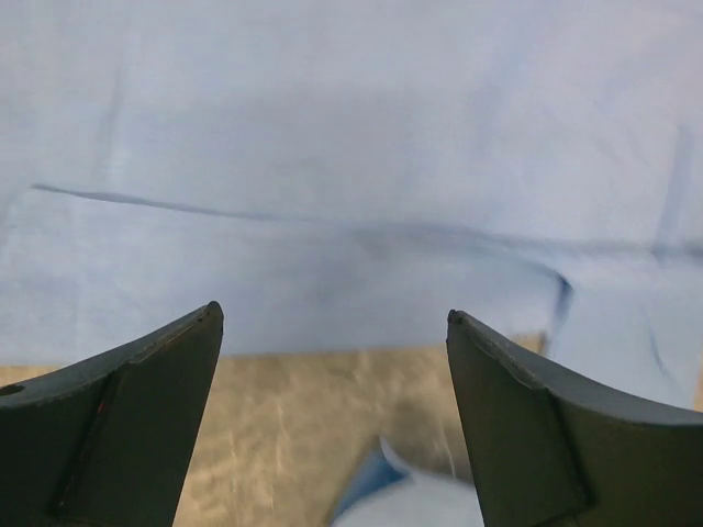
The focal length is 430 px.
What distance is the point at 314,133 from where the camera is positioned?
10.79 inches

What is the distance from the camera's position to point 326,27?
273mm

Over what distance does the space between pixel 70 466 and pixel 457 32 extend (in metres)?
0.326

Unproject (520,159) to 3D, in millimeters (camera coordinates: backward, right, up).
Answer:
(-316, 126, 79)

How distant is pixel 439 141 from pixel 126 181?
0.201m

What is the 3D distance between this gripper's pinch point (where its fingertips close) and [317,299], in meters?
0.131

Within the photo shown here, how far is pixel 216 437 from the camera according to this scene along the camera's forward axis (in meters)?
0.269

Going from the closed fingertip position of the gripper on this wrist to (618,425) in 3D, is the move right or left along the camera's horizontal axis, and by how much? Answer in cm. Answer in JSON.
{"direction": "right", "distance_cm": 4.0}

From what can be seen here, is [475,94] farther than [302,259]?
Yes

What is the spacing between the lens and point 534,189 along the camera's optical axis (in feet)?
1.052

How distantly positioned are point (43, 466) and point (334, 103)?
254 mm

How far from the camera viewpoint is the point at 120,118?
243 mm

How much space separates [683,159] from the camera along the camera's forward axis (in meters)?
0.367

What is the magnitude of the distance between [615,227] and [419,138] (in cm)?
18.6

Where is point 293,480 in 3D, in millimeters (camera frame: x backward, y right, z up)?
(-285, -37, -143)

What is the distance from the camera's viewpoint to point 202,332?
131 millimetres

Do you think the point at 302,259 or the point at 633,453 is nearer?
the point at 633,453

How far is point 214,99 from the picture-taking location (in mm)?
256

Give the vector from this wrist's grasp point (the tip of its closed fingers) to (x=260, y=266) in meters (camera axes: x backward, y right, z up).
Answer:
(-0.119, -0.049, 0.018)

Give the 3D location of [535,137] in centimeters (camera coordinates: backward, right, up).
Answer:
(-32.0, 13.9, 9.6)

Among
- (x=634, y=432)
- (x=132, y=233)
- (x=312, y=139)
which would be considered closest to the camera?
(x=634, y=432)

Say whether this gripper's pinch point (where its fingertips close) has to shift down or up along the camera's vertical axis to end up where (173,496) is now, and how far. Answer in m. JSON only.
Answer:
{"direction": "down", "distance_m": 0.043}

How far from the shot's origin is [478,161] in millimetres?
306

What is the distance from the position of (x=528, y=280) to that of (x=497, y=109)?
129 millimetres

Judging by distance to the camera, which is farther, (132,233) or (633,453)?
(132,233)

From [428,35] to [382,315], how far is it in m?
0.195

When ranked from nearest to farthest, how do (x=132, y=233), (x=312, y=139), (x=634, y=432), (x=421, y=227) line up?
(x=634, y=432) → (x=132, y=233) → (x=312, y=139) → (x=421, y=227)
